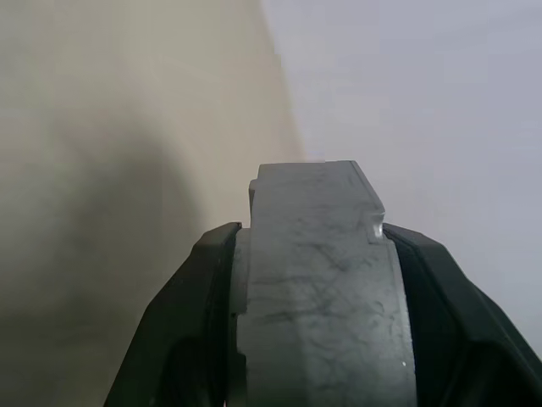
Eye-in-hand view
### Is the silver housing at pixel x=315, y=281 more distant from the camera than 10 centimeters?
No.

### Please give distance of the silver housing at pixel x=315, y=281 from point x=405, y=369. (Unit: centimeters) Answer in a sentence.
I'd say 2.1 centimeters.

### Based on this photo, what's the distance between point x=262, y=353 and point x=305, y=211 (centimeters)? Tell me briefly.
Roughly 3.3 centimeters in a straight line.

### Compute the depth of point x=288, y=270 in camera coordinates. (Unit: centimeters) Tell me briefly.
Looks like 6.6 centimeters.

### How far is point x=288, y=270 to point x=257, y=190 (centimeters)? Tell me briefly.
Roughly 2.7 centimeters in a straight line.

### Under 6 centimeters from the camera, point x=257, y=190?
No.

